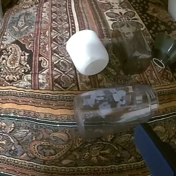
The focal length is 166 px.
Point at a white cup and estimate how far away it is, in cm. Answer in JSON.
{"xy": [87, 52], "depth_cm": 28.5}
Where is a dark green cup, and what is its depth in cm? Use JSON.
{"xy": [168, 49], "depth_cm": 28.2}
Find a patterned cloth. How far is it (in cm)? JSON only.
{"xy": [13, 104], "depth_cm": 29.1}
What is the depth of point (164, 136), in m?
0.233
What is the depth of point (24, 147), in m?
0.243
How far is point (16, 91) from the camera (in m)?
0.305
